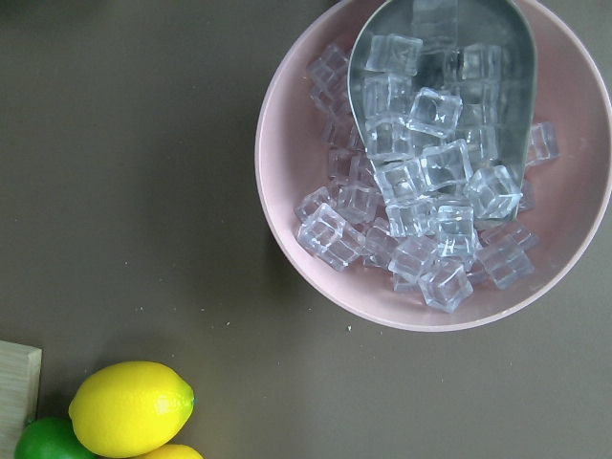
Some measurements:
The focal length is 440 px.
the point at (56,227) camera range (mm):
369
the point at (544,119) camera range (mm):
287
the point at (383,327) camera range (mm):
357
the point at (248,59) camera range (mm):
350
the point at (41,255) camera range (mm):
371
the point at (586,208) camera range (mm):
256
